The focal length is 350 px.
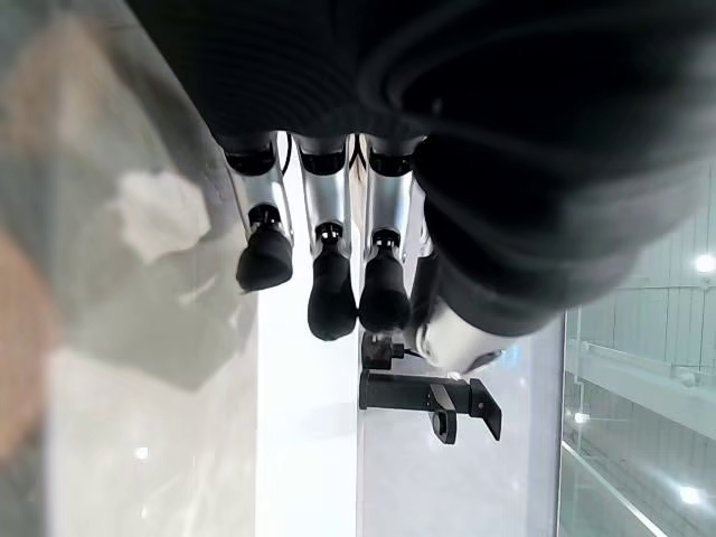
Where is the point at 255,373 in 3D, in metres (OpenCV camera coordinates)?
(-0.041, 0.031, 0.131)

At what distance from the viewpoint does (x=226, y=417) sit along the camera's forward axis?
0.348 ft

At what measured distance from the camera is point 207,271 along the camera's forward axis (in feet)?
0.362

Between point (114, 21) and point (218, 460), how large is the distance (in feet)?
0.356

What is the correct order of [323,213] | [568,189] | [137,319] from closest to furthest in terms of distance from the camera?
[568,189] < [137,319] < [323,213]

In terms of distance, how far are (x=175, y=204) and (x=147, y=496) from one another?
6.9 centimetres

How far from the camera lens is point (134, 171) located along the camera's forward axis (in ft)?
0.252

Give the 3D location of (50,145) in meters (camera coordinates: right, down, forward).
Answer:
(-0.052, -0.024, 0.058)

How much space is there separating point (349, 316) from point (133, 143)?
0.077m

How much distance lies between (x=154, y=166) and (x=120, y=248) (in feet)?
0.089

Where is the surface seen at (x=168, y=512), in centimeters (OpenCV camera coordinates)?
(-4.6, 5.2, 8.2)

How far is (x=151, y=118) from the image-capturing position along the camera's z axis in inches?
3.24

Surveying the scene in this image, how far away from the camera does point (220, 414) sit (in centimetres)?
10.3

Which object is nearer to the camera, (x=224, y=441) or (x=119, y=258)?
(x=119, y=258)

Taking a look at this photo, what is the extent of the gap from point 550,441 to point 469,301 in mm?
571

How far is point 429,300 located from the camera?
9.6 cm

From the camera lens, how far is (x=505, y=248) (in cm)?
6.1

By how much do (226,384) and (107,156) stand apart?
0.069 meters

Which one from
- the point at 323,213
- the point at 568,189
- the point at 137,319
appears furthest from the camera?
the point at 323,213

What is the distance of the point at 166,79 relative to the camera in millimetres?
95

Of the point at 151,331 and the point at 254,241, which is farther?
the point at 254,241

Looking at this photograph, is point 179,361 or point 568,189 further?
point 179,361

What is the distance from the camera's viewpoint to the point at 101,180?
0.223ft
